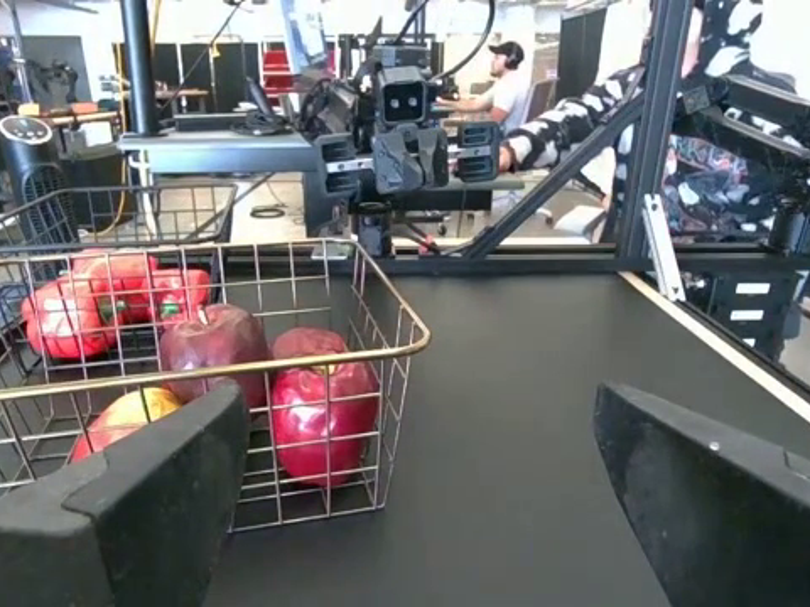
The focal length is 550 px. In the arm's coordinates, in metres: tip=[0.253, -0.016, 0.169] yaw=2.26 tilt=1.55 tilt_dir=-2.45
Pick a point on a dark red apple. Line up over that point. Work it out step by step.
Dark red apple: at (220, 338)
Where the gripper would land: below the image
Offset right in the image ≈ -0.103 m
Offset up in the image ≈ 0.201 m
Image right, in the arm's axes = (cos(yaw), sin(yaw)) = (cos(2.26), sin(2.26)) = (-0.636, 0.772)
Image up, in the arm's axes = (-sin(yaw), cos(yaw)) = (-0.772, -0.636)
Move = offset right × image right + offset up × image up = -0.103 × (-0.636, 0.772) + 0.201 × (-0.772, -0.636) = (-0.090, -0.207) m
Goal = tip + move = (0.253, -0.016) + (-0.090, -0.207) = (0.163, -0.223) m
Length of the move = √((-0.090)² + (-0.207)²) = 0.226 m
Lined up to begin with (within 0.02 m)? 0.226 ≥ 0.02, so no
